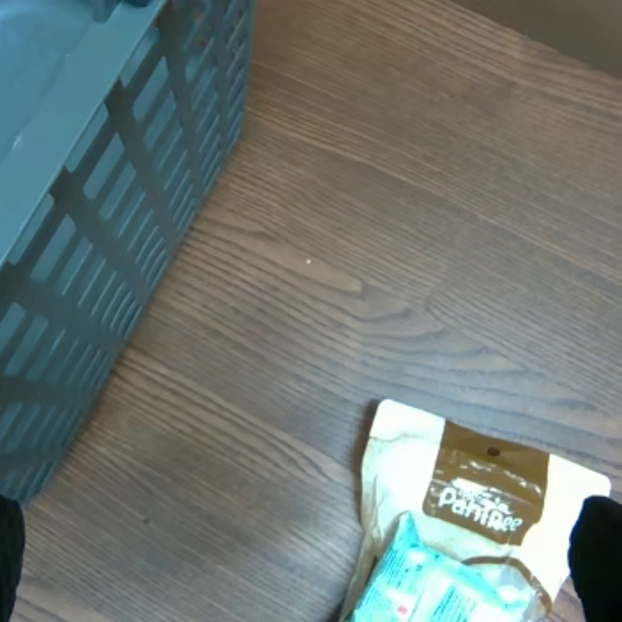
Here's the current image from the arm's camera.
Q: State the position of the beige snack pouch relative to the fingertips of the gripper as x, y, z values in cm, with the camera axes being x forward, y left, z up.
A: 26.0, -11.5, -7.6
